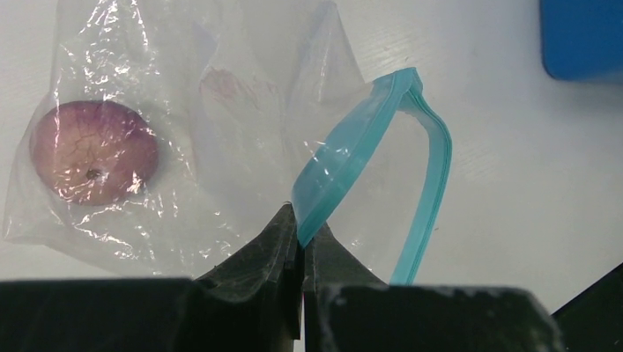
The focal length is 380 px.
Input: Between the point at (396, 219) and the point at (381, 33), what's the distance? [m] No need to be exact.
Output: 0.17 m
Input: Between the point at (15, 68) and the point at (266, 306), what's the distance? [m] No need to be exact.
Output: 0.32 m
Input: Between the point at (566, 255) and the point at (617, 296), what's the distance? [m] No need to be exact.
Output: 0.08 m
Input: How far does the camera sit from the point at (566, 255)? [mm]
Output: 402 mm
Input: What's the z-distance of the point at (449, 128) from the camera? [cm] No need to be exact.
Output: 37 cm
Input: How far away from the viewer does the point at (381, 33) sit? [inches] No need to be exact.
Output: 14 in
